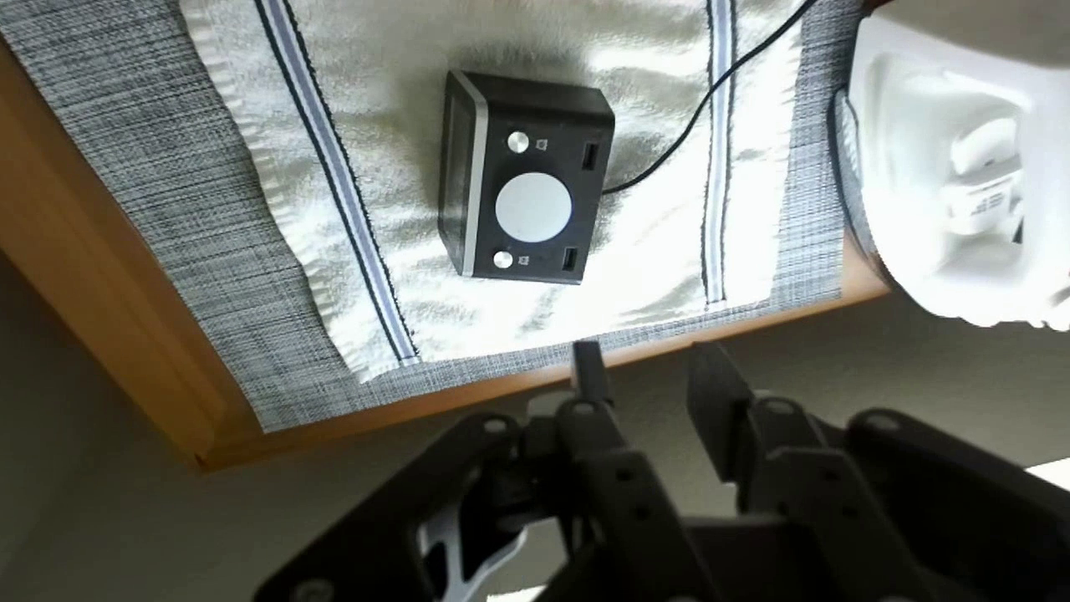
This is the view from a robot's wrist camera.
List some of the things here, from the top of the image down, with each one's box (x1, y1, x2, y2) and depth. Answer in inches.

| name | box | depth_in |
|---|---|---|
| gray woven placemat | [0, 0, 859, 431] | 12.8 |
| white plastic container | [848, 0, 1070, 330] | 12.5 |
| white striped towel | [181, 0, 798, 380] | 13.4 |
| black alarm clock | [438, 70, 614, 283] | 11.9 |

